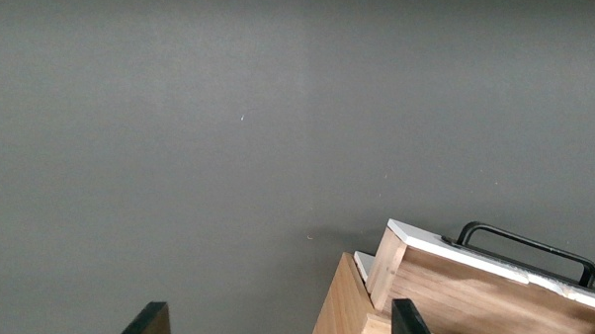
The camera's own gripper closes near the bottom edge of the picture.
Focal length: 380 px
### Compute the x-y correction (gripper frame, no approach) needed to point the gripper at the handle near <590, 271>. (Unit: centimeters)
right 33.0 centimeters and down 6.3 centimeters

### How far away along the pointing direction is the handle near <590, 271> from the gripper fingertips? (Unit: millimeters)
260 millimeters

